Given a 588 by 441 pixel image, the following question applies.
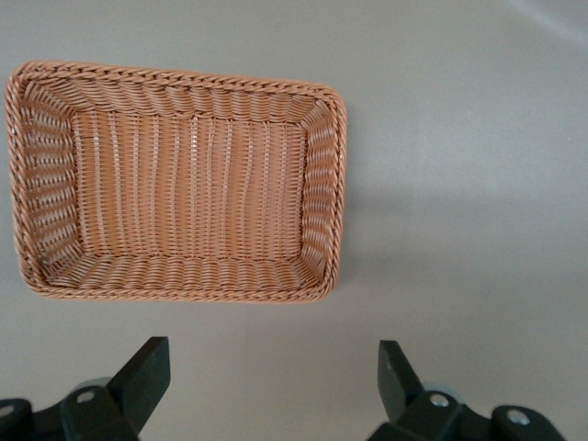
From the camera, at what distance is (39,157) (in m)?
0.377

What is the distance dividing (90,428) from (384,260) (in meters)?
0.430

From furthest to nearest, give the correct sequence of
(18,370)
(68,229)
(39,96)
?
(18,370), (68,229), (39,96)

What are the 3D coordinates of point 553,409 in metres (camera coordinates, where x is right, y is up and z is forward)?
(0.405, -0.292, 0.558)

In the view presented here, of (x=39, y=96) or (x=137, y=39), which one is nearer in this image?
(x=39, y=96)

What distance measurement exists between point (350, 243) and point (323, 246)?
6.4cm

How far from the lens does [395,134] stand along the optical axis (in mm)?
459

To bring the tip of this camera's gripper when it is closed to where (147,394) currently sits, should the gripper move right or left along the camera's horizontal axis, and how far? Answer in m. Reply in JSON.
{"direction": "left", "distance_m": 0.045}

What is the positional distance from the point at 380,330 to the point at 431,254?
0.416 feet

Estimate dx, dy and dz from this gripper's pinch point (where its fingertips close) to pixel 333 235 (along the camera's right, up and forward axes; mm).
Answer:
(53, 50, 243)

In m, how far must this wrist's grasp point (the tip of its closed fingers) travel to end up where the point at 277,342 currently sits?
0.335

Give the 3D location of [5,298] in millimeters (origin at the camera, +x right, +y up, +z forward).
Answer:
(-357, -90, 432)

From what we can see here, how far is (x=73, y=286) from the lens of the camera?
38.8 centimetres

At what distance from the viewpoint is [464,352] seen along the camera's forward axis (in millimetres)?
523

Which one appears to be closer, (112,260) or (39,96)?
(39,96)

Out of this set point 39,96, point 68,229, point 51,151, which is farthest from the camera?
point 68,229

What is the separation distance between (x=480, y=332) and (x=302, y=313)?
0.876 feet

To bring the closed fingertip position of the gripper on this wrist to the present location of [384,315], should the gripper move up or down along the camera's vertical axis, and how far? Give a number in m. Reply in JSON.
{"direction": "down", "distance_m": 0.065}

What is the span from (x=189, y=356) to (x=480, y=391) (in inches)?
17.06

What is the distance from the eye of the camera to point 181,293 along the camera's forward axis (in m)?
0.400

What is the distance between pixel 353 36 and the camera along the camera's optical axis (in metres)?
0.434

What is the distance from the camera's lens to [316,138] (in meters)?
0.424

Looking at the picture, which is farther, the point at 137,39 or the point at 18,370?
the point at 18,370

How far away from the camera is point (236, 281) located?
1.391 feet

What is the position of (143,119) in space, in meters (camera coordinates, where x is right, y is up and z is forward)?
(-0.180, 0.123, 0.416)

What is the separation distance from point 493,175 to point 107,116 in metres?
0.500

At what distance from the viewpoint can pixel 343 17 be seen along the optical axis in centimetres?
42.9
